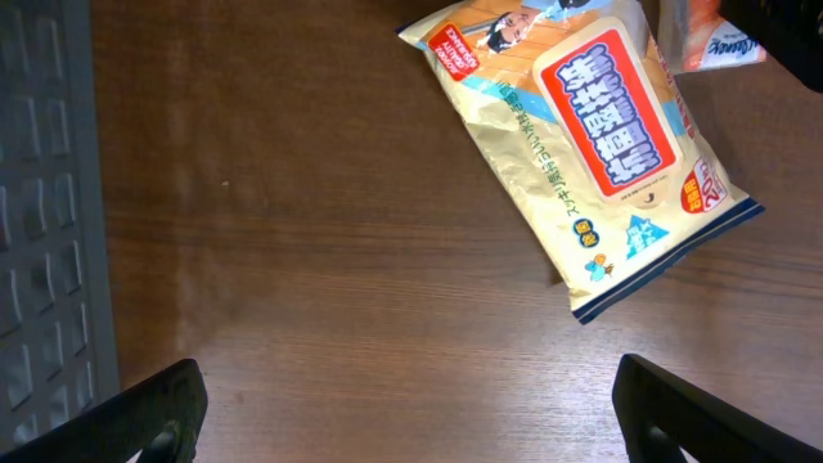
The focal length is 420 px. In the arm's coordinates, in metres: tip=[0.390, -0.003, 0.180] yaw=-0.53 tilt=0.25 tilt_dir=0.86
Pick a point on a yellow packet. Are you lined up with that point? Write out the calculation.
Yellow packet: pixel (549, 66)
Where the gripper would land: (398, 223)
Error right in the picture: about 0.083 m
Error up in the picture: about 0.096 m
Picture right, in the arm's axes = (cos(yaw), sin(yaw)) = (cos(-0.53), sin(-0.53)) = (0.863, -0.506)
Picture up, in the arm's axes = (-sin(yaw), cos(yaw)) = (0.506, 0.863)
Move = error right * picture right + error up * picture up = 0.083 * (0.863, -0.506) + 0.096 * (0.506, 0.863) = (0.120, 0.041) m
Goal = tip + move = (0.390, -0.003) + (0.120, 0.041) = (0.510, 0.038) m
Length of the move = sqrt(0.120^2 + 0.041^2) = 0.127 m
Lined up (within 0.02 m)? 0.127 >= 0.02, so no
